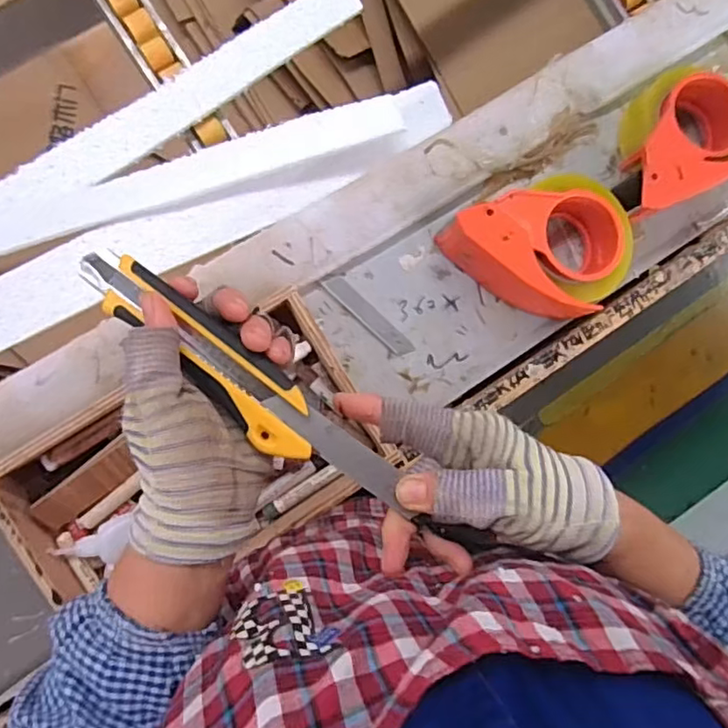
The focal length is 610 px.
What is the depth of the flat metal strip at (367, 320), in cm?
54.5
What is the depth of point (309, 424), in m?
0.30
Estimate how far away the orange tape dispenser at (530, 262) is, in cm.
54.0
